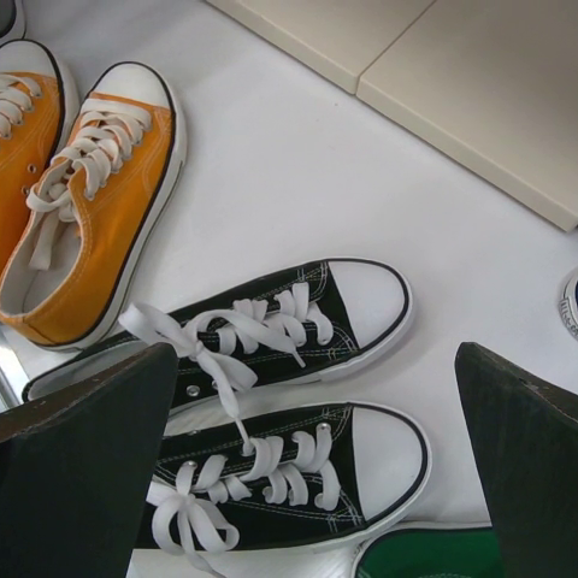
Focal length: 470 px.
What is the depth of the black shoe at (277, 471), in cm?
27.5
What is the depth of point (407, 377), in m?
0.356
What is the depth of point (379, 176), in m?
0.415
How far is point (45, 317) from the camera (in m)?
0.291
